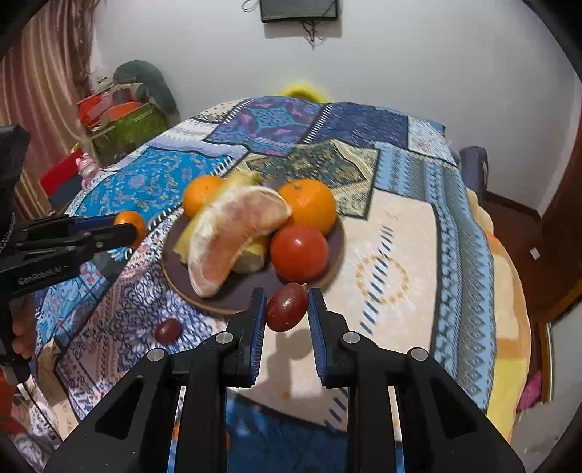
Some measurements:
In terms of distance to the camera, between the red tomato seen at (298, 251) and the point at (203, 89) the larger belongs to the point at (203, 89).
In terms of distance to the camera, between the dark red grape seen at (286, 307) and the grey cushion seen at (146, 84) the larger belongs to the grey cushion.
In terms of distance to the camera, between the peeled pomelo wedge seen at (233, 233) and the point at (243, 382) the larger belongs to the peeled pomelo wedge seen at (233, 233).
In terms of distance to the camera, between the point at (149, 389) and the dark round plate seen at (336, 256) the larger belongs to the dark round plate seen at (336, 256).
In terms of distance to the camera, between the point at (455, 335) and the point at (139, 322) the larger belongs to the point at (139, 322).
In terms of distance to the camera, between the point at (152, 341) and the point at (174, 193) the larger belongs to the point at (174, 193).
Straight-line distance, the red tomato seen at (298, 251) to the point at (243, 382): 121 mm.
